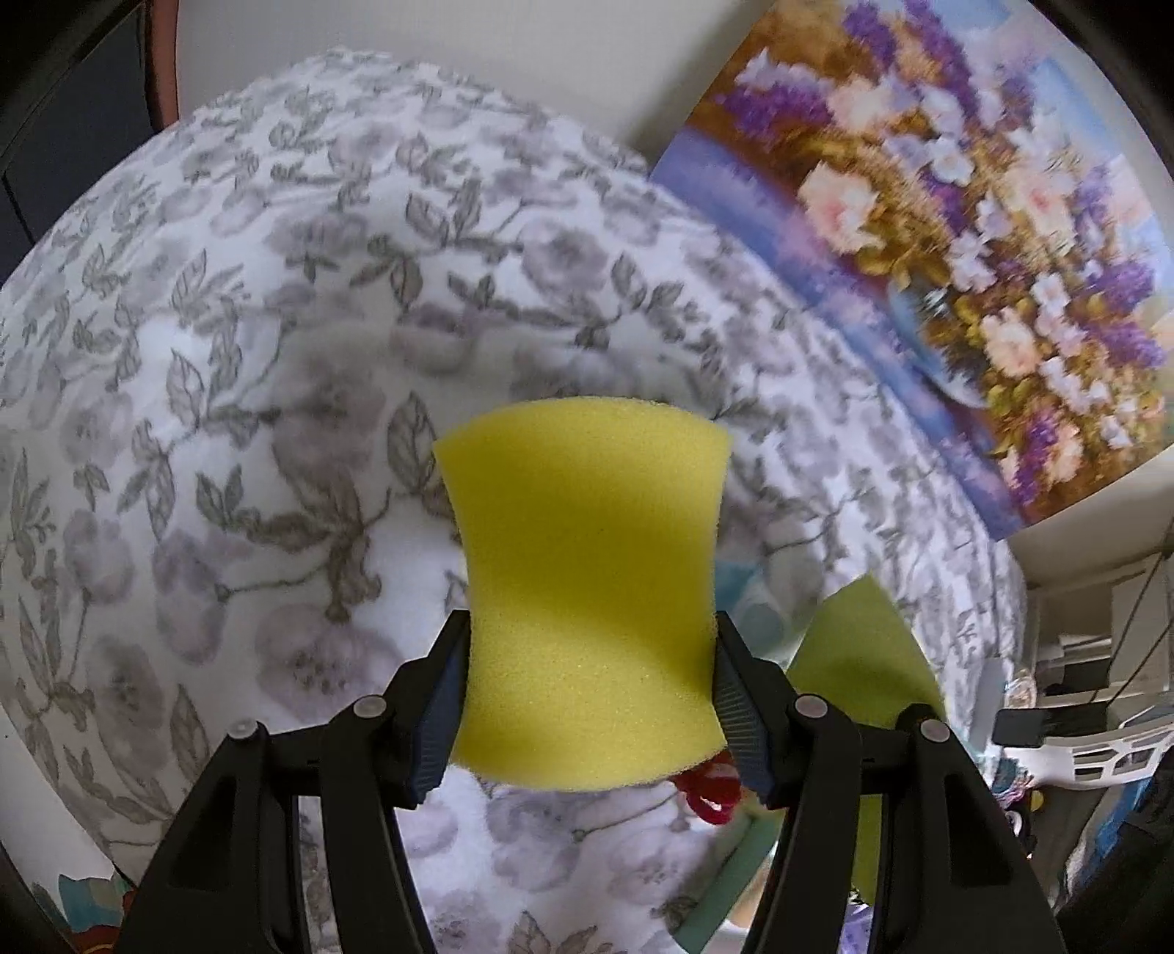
The camera is separated from the floral cloth at 309,309 by 20.5 centimeters.
The physical width of the yellow sponge at 588,588 comes out to 6.0 centimeters.
